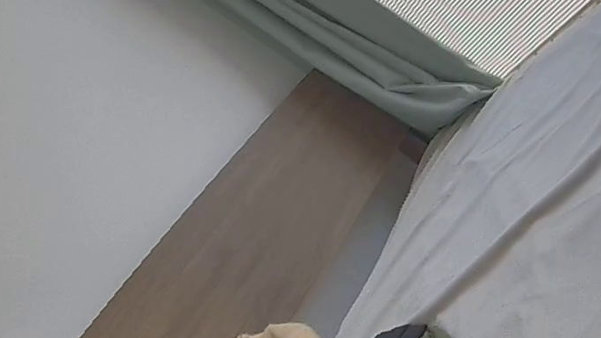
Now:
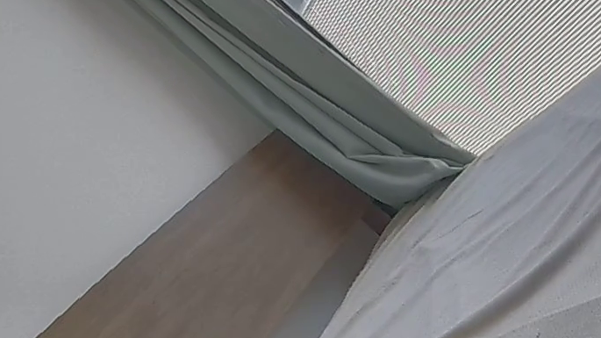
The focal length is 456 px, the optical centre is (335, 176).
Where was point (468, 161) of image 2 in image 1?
[497, 83]
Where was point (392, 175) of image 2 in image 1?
[428, 102]
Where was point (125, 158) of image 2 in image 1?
[176, 110]
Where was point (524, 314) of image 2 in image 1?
[588, 190]
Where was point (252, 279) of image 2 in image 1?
[310, 209]
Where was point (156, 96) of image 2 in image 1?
[195, 49]
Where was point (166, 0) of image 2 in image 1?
out of view
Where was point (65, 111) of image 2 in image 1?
[111, 72]
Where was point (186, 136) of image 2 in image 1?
[229, 84]
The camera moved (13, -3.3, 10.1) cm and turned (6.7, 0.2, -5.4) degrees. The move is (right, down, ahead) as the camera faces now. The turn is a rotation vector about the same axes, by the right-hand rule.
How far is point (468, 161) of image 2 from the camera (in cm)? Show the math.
Same point in image 1: (497, 83)
Lens distortion: too large to triangulate
Depth by eye ≈ 122.4 cm
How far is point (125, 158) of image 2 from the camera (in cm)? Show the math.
Same point in image 1: (176, 110)
Lens distortion: too large to triangulate
Depth by eye ≈ 121.6 cm
